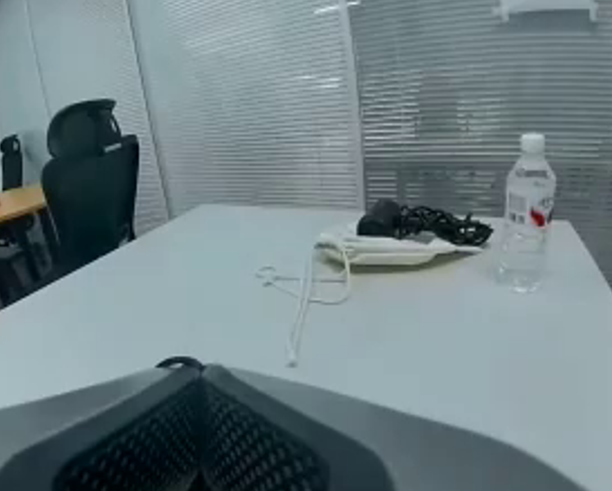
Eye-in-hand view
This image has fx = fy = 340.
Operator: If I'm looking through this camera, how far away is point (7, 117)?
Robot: 211.6 cm.
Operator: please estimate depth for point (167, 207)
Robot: 180.8 cm.
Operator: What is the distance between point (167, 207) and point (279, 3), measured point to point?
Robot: 122.8 cm.
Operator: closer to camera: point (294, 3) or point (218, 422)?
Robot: Point (218, 422).
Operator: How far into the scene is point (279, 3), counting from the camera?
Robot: 113.7 cm.
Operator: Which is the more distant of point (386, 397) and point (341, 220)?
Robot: Point (341, 220).
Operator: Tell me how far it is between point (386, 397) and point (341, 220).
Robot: 52.7 cm.
